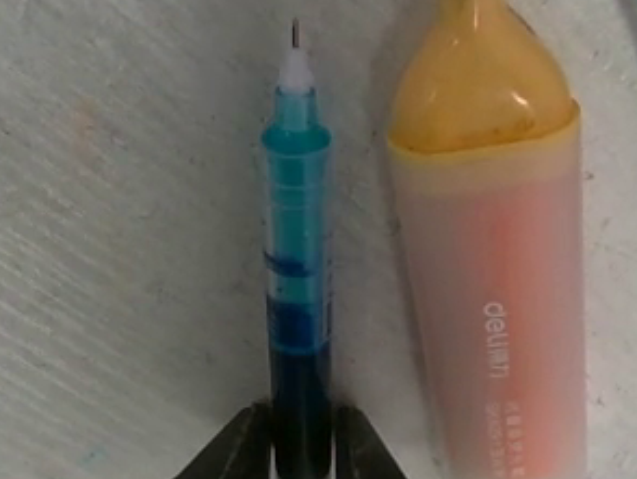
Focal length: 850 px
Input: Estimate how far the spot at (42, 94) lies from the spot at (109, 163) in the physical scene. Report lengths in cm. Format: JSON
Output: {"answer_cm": 1.2}
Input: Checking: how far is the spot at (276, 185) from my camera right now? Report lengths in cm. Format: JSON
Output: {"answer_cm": 11.2}
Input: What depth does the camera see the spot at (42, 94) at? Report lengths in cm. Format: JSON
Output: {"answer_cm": 11.5}
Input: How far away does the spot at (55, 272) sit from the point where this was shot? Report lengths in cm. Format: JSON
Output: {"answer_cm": 13.1}
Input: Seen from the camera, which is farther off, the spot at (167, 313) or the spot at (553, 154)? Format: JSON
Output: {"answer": "spot at (167, 313)"}
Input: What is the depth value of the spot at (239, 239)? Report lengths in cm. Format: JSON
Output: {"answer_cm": 12.6}
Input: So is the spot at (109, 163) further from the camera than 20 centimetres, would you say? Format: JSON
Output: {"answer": false}
